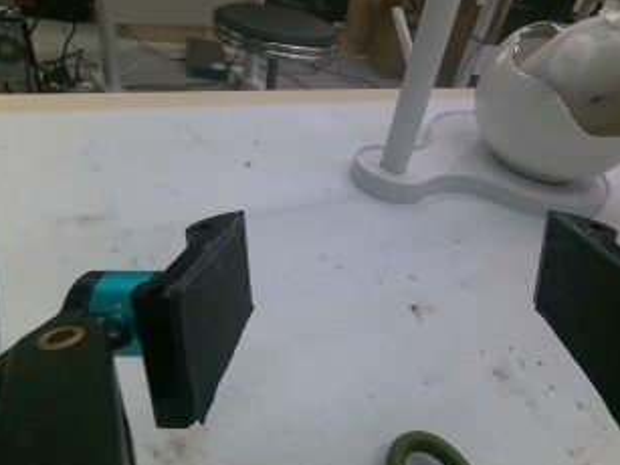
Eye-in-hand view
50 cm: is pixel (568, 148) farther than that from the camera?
no

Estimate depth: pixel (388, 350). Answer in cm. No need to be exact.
20

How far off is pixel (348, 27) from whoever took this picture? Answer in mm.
2715

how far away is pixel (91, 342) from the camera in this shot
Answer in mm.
67

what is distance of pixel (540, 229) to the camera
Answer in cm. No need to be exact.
31

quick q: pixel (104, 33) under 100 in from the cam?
yes

